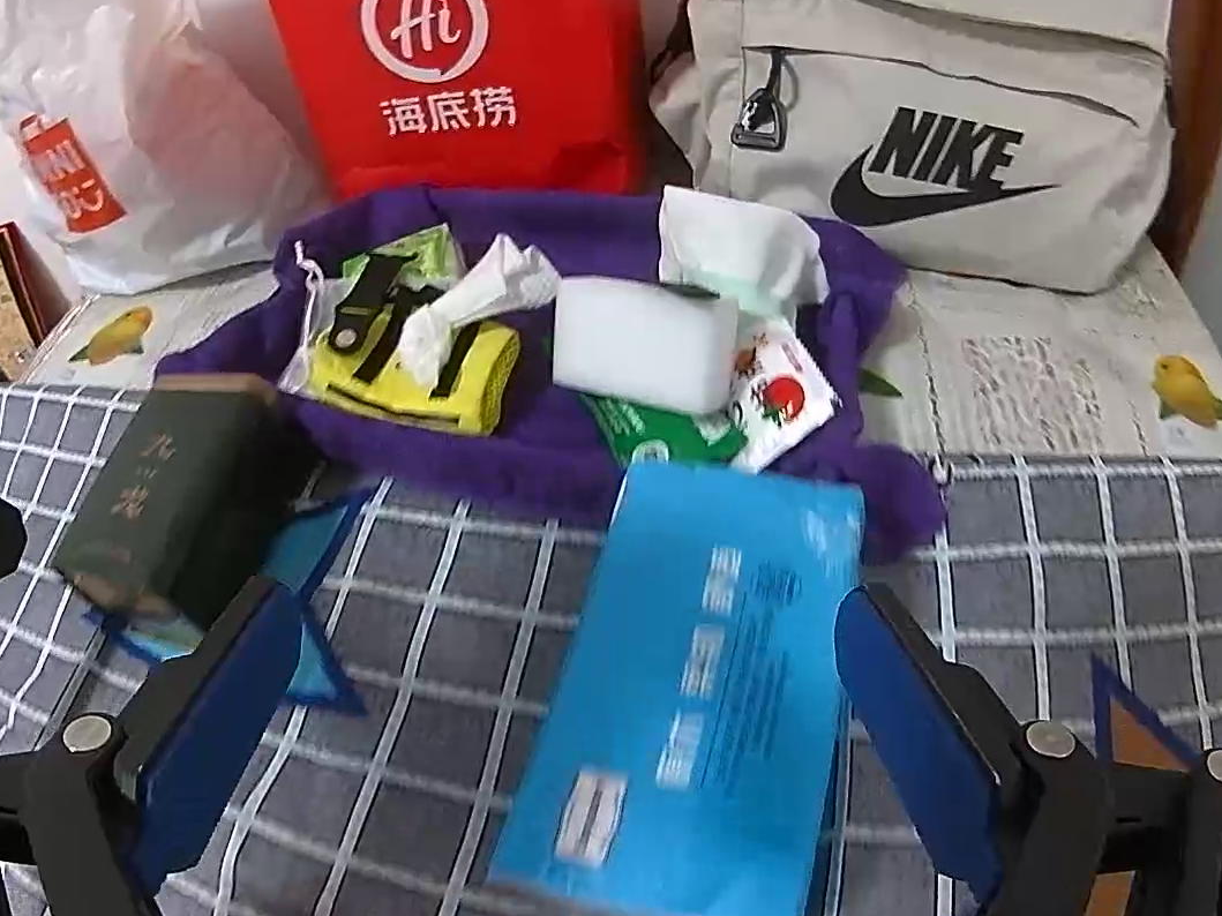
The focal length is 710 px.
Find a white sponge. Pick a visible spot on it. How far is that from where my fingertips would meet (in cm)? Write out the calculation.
Where the fingertips would meet: pixel (574, 587), depth ≈ 12.9 cm
White sponge: pixel (647, 340), depth ≈ 30.6 cm
Forward = object depth − fingertip depth = 30.6 − 12.9 = 17.7 cm
Right of the fingertips ≈ 3.3 cm
Down from the fingertips ≈ -5.9 cm
Straight-line distance = √(forward² + right² + down²) = √(17.7² + 3.3² + (-5.9)²) = 18.9 cm
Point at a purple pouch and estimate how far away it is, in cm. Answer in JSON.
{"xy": [855, 265], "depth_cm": 36.3}
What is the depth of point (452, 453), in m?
0.302
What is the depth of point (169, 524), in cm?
25.9
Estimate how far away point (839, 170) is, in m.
0.375
